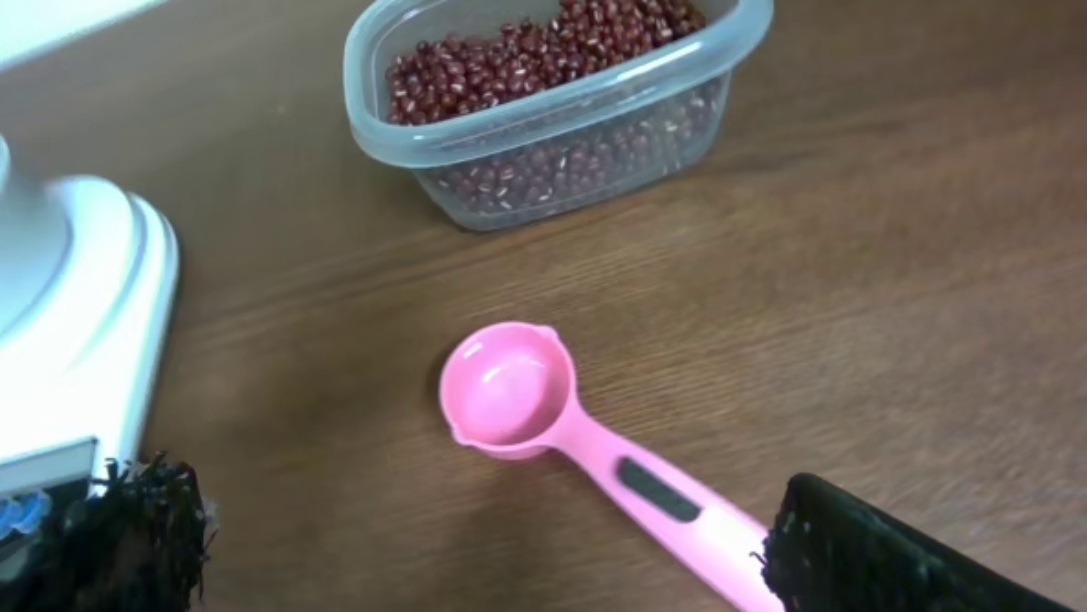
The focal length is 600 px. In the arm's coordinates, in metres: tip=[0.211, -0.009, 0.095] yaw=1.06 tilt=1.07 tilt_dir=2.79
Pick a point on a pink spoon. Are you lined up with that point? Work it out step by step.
Pink spoon: at (514, 413)
Going straight down, the gripper lands at: (594, 597)
Gap right in the picture: about -0.022 m
Gap up in the picture: about 0.058 m
Picture right, in the arm's axes = (cos(yaw), sin(yaw)) = (cos(1.06), sin(1.06)) = (0.489, 0.872)
Picture up, in the arm's axes = (-sin(yaw), cos(yaw)) = (-0.872, 0.489)
Move = gap right * picture right + gap up * picture up = -0.022 * (0.489, 0.872) + 0.058 * (-0.872, 0.489) = (-0.061, 0.009) m
New position = tip + move = (0.211, -0.009) + (-0.061, 0.009) = (0.150, 0.000) m
Distance to move = sqrt((-0.061)^2 + 0.009^2) = 0.062 m
Lined up (within 0.02 m)? 0.062 >= 0.02, so no
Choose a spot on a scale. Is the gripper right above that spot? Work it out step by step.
Scale: at (30, 413)
Going straight down, the gripper lands at: (594, 597)
Gap right in the picture: about -0.234 m
Gap up in the picture: about 0.073 m
Picture right, in the arm's axes = (cos(yaw), sin(yaw)) = (cos(1.06), sin(1.06)) = (0.489, 0.872)
Picture up, in the arm's axes = (-sin(yaw), cos(yaw)) = (-0.872, 0.489)
Move = gap right * picture right + gap up * picture up = -0.234 * (0.489, 0.872) + 0.073 * (-0.872, 0.489) = (-0.178, -0.168) m
New position = tip + move = (0.211, -0.009) + (-0.178, -0.168) = (0.033, -0.177) m
Distance to move = sqrt((-0.178)^2 + (-0.168)^2) = 0.245 m
Lined up (within 0.02 m)? 0.245 >= 0.02, so no
